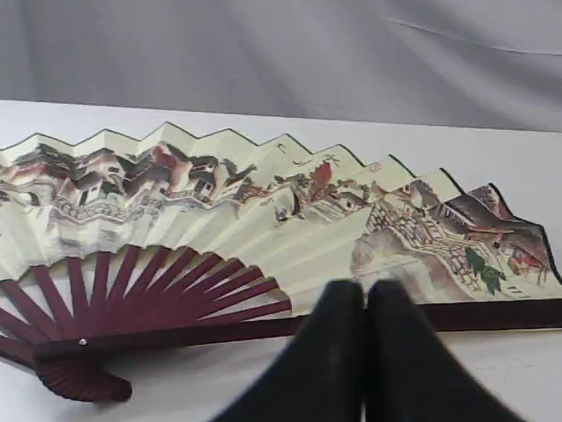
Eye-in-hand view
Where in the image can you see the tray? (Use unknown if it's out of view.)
unknown
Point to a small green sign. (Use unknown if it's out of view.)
unknown
Is the gap between the camera and the spot at pixel 487,1 smaller than 3.1 m?
yes
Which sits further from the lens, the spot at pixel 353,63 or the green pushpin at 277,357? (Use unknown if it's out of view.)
unknown
Camera-to-fan at 194,234 range, in metres? Number only. (Use unknown if it's out of view.)
0.49
